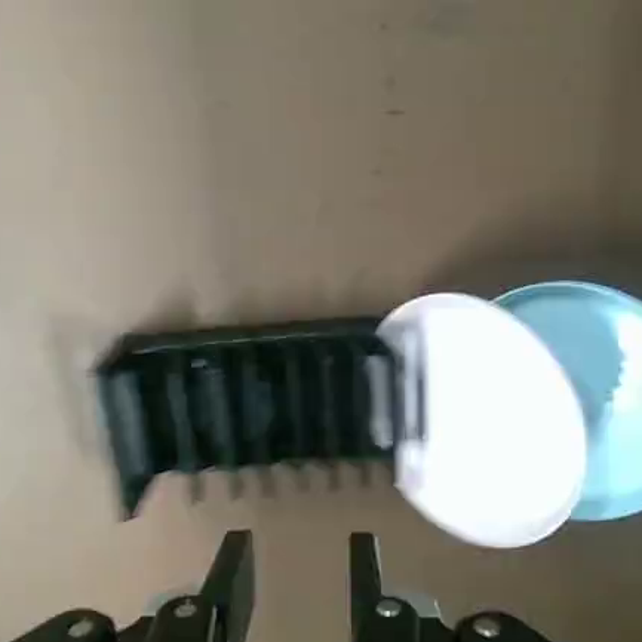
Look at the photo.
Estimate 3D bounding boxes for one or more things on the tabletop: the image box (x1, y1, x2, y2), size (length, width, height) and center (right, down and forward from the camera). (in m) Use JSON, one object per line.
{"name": "black dish rack", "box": [95, 317, 399, 516], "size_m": [0.217, 0.123, 0.066], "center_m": [-0.052, 0.066, 0.457]}

